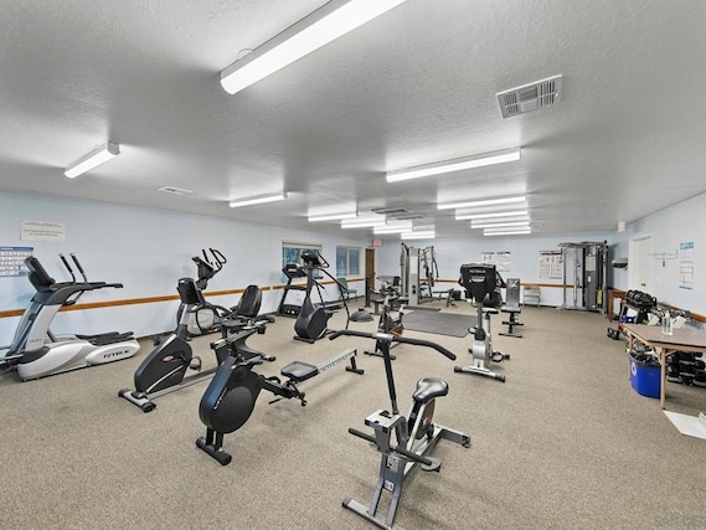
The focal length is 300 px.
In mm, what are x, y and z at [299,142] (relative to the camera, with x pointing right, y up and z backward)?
(-463, 1065, -2582)

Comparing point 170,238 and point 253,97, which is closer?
point 253,97

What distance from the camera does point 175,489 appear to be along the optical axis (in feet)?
6.52

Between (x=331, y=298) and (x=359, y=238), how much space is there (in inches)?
107

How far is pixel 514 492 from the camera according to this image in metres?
1.95

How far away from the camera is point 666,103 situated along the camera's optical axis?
6.10 feet

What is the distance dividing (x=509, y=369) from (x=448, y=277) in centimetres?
805

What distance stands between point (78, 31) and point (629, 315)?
299 inches

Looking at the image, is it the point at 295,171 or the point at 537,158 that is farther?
the point at 295,171

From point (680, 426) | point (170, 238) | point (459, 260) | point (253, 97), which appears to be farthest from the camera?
point (459, 260)

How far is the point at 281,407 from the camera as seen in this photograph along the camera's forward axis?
10.1 feet

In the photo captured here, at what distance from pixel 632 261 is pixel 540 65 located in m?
7.90

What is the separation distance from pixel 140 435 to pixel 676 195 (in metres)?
7.34

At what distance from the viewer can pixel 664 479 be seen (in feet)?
6.69

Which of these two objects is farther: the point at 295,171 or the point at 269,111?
the point at 295,171

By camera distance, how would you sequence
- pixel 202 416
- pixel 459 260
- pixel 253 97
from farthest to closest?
pixel 459 260 > pixel 202 416 > pixel 253 97

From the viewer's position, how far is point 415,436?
2147mm

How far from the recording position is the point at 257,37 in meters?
1.38

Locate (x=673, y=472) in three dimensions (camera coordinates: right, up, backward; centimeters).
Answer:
(230, -149, -211)

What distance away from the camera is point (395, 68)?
5.18 ft

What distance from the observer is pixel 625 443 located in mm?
2448

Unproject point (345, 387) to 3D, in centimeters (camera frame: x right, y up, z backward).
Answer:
(-9, -147, -354)

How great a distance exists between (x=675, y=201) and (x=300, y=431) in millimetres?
6663
